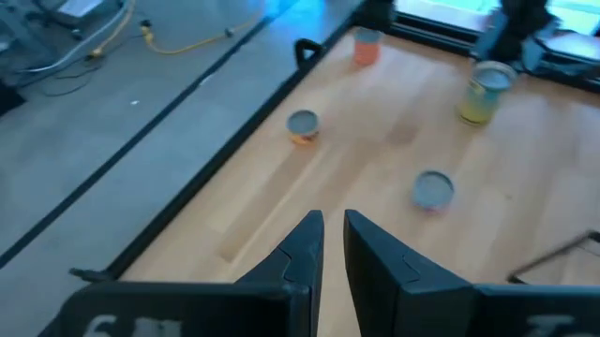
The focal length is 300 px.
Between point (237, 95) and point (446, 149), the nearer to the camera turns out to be point (446, 149).
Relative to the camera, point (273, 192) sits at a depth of 0.56 meters.
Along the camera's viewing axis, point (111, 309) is 0.04 meters out.
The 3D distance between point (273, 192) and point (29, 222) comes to 1.83 meters.
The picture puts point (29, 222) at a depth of 1.65 meters.
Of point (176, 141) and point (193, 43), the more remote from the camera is point (193, 43).
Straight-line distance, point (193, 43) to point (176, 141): 0.99 meters.
